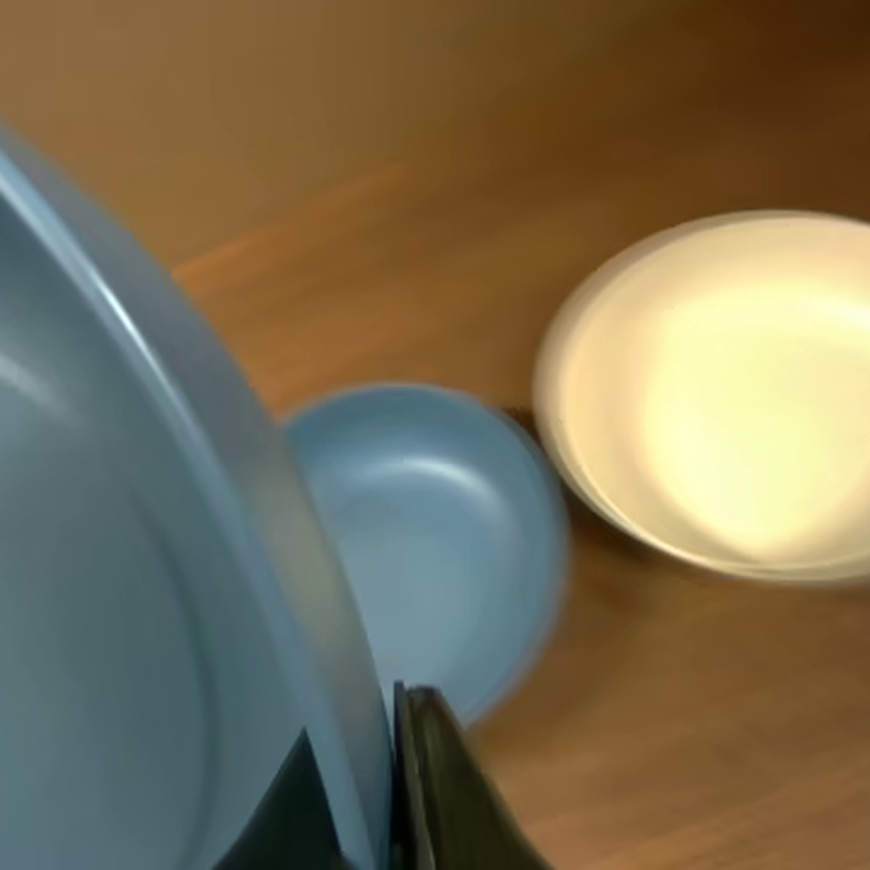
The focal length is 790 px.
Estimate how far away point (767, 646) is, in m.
0.346
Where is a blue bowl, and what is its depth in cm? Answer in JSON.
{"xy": [433, 486], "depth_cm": 44.5}
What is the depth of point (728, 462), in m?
0.396
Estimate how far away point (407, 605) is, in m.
0.414
